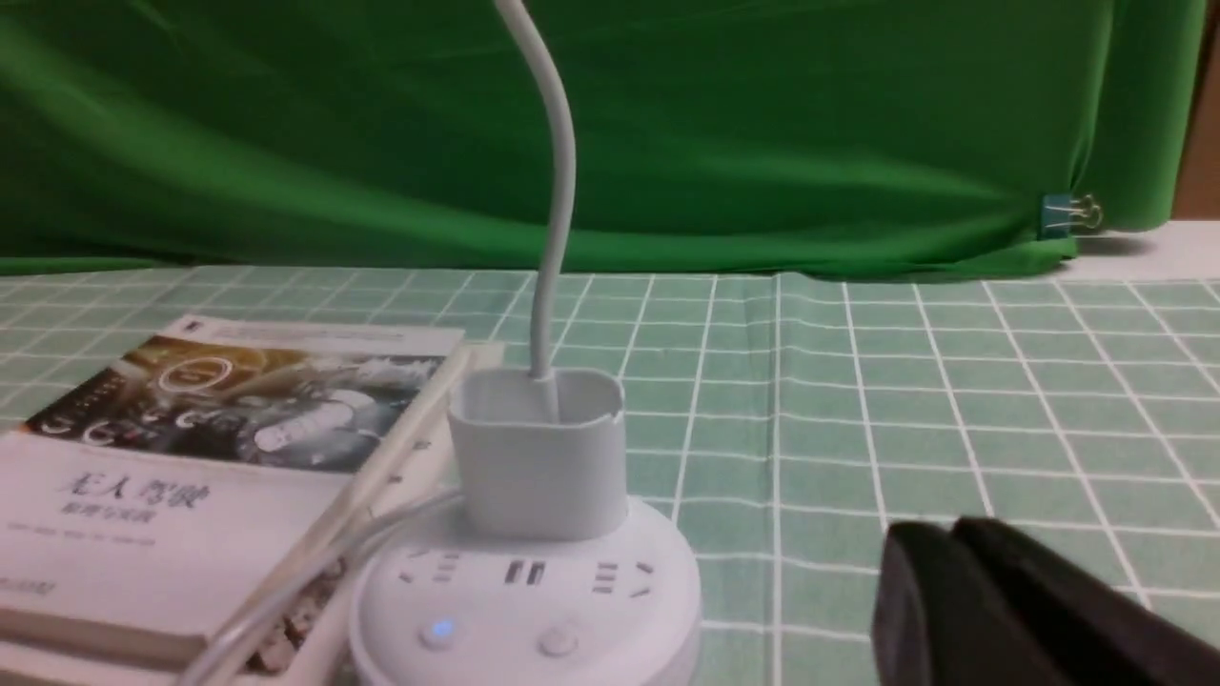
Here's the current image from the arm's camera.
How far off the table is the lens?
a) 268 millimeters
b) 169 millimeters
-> a)
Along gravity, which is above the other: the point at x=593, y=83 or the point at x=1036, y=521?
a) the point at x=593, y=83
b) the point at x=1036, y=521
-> a)
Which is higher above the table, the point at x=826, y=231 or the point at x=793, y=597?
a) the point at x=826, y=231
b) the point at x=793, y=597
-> a)
